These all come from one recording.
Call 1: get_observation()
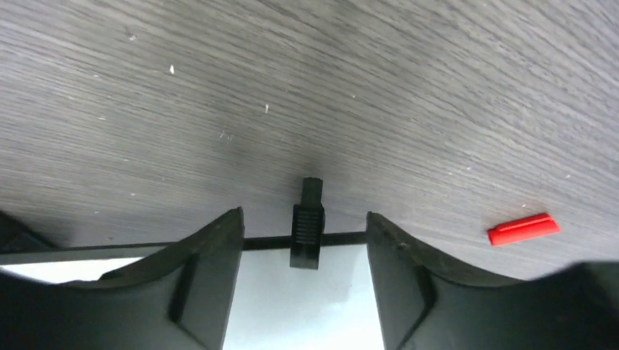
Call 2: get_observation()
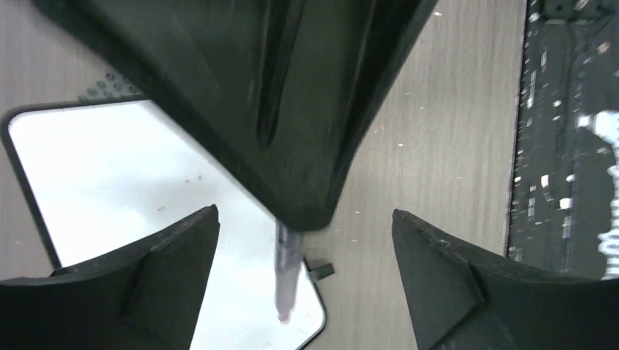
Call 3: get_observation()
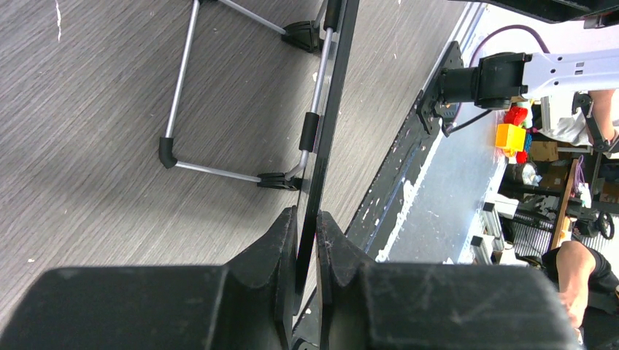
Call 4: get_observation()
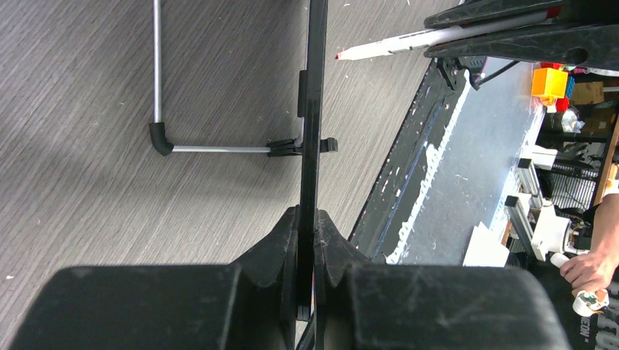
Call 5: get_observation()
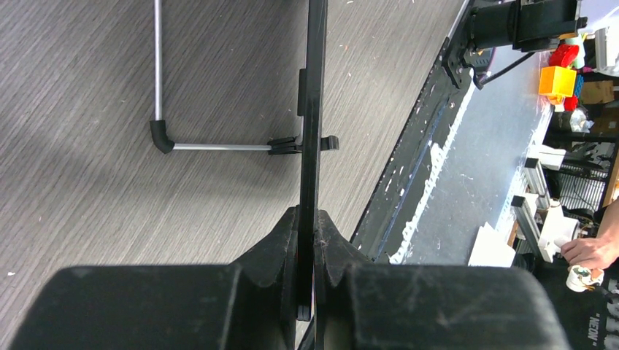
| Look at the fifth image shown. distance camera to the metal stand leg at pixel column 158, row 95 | 23.3 cm |
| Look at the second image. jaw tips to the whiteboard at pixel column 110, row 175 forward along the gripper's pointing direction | 8.6 cm |
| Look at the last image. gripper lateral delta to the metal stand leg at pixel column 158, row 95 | Left by 10.9 cm |
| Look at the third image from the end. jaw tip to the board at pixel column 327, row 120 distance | 4.6 cm |
